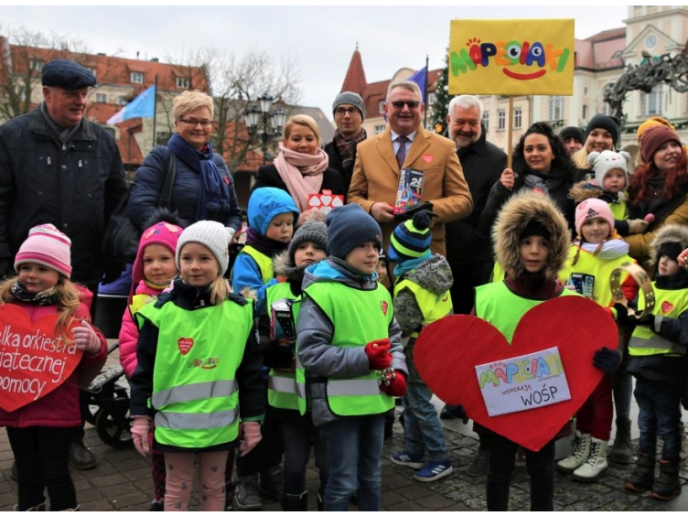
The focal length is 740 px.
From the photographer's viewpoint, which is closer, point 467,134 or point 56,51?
point 467,134

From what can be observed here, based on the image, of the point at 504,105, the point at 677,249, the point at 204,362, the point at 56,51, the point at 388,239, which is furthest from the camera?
the point at 504,105

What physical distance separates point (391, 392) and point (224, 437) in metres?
0.80

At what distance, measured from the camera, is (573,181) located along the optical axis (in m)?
5.35

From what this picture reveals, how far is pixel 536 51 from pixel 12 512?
194 inches

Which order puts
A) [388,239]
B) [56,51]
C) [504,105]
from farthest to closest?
[504,105]
[56,51]
[388,239]

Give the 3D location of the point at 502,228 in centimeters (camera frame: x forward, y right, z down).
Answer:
(384, 83, -16)

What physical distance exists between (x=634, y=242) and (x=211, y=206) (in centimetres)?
288

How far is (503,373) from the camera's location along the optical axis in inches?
142

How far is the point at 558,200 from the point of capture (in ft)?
17.3

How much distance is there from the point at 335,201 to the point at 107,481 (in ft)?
7.61

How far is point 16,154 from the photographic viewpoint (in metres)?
4.65

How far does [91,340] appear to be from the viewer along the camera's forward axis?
3.74 meters

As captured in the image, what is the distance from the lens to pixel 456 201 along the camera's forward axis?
208 inches

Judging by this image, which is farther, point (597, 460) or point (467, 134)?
point (467, 134)

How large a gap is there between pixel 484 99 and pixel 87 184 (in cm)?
5917

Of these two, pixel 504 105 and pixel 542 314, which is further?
pixel 504 105

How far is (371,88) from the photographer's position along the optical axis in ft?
218

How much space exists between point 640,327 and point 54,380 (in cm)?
333

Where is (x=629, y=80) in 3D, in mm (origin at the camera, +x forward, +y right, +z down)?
(22072, 8683, -5406)

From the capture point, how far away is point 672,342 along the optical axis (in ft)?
14.1

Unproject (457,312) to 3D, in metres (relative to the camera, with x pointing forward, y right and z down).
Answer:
(6.04, 0.94, 0.45)

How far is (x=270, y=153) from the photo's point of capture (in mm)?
34910
